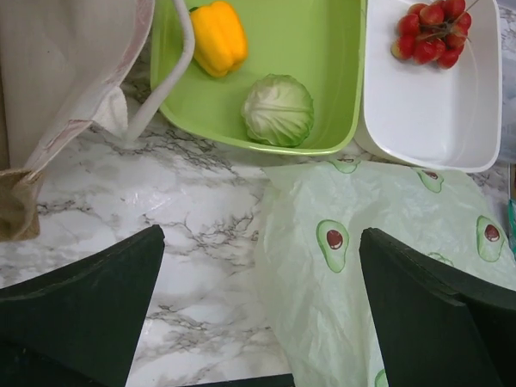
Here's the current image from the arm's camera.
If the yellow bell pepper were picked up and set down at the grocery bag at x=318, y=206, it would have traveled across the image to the right.
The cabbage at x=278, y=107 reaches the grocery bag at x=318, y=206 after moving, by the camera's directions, 4.5 centimeters right, 12.3 centimeters down and 4.7 centimeters back.
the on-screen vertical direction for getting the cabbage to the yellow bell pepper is up
